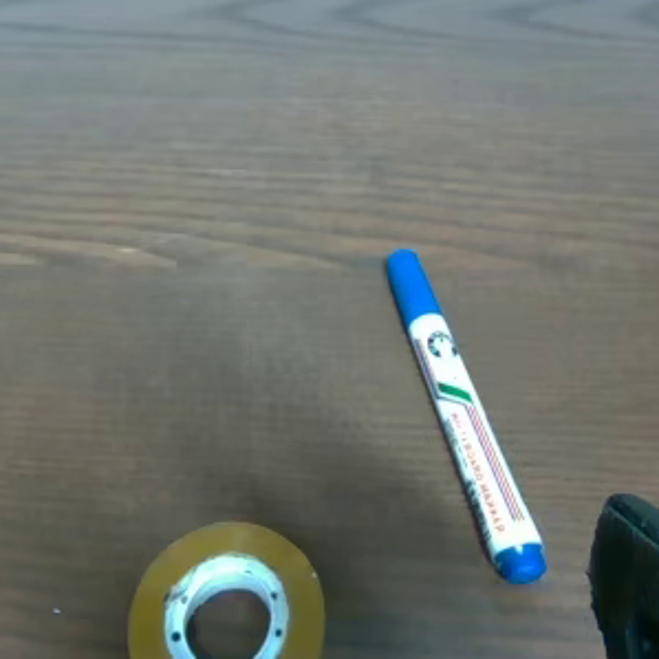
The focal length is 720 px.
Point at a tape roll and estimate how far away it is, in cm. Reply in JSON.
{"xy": [230, 558], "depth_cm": 21.5}
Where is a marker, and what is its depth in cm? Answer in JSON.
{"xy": [490, 483], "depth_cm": 23.4}
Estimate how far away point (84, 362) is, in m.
0.289
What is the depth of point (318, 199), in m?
0.357
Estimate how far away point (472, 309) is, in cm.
30.4
